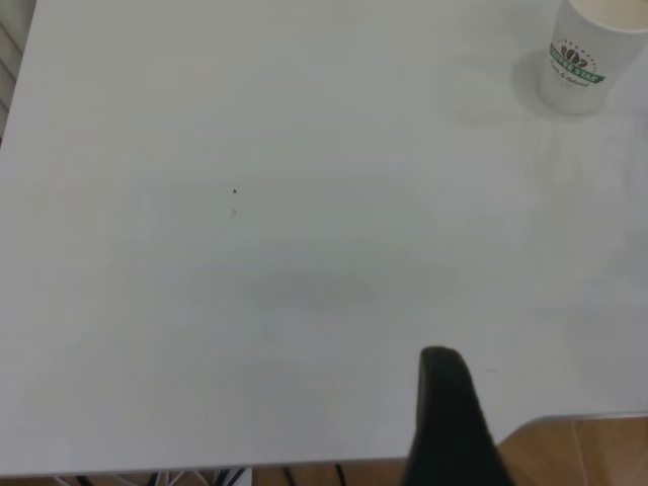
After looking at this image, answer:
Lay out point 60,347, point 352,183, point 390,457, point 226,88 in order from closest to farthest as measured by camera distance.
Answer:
point 390,457 < point 60,347 < point 352,183 < point 226,88

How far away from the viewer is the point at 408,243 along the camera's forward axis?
0.532 meters

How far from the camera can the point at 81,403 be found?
1.556 feet

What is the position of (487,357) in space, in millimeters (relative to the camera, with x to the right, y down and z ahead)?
(123, 84, 488)

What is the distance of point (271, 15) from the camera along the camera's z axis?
648 mm

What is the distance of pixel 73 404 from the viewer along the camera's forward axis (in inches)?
18.66

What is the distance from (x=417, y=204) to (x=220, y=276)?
0.183 metres

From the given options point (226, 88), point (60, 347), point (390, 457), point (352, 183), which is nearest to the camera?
point (390, 457)

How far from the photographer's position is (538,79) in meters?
0.609

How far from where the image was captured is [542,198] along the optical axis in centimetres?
55.0

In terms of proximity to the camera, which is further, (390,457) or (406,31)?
(406,31)

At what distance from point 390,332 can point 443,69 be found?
11.01 inches

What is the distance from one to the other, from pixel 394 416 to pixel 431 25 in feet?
1.311

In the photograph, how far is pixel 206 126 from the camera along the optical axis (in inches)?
23.10

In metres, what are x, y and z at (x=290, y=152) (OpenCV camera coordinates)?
(-0.038, -0.091, 0.574)

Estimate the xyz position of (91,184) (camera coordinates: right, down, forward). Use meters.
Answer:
(-0.214, -0.059, 0.559)

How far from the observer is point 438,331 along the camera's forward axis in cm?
49.8

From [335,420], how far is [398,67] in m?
0.350

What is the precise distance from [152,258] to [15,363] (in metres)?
0.131

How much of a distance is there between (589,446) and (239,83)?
119.8 centimetres

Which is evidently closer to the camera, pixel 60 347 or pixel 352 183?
pixel 60 347

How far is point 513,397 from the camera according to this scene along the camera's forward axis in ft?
1.557

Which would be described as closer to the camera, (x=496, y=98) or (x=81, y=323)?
(x=81, y=323)
